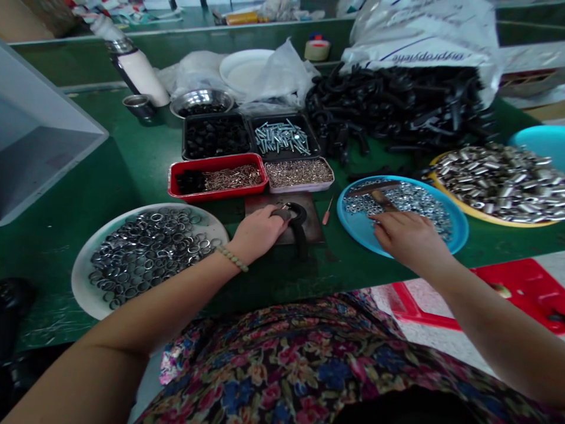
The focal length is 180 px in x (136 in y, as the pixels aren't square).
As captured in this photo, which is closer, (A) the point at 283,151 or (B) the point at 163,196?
(B) the point at 163,196

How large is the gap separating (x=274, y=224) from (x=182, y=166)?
27.6 cm

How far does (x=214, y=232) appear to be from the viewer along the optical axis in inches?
14.42

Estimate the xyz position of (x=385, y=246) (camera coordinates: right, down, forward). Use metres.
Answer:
(0.164, 0.073, 0.310)

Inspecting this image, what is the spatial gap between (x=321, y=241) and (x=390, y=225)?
12.7 cm

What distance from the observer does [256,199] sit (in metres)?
0.393

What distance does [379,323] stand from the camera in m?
0.371

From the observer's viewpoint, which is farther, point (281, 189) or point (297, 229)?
point (281, 189)

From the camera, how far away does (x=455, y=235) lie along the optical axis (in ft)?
1.296

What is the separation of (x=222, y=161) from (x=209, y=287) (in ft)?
1.067

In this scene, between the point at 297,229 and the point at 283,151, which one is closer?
the point at 297,229

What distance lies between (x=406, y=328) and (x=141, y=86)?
71.43 inches

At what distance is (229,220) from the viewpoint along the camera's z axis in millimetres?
386

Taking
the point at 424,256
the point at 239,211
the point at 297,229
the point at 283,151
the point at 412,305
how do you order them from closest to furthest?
the point at 424,256
the point at 297,229
the point at 239,211
the point at 283,151
the point at 412,305

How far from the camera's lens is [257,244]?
281 mm

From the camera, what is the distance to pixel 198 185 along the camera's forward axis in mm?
394

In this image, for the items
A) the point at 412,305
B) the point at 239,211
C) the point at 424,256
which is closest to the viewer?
the point at 424,256

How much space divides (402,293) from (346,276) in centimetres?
82.8

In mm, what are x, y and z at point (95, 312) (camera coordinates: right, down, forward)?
(-297, 212, 266)

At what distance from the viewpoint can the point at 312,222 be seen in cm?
38.4

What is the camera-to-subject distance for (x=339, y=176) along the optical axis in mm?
473

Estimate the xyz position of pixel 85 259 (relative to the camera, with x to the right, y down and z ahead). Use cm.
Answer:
(-36.9, 11.8, 30.7)

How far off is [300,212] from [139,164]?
0.462 m
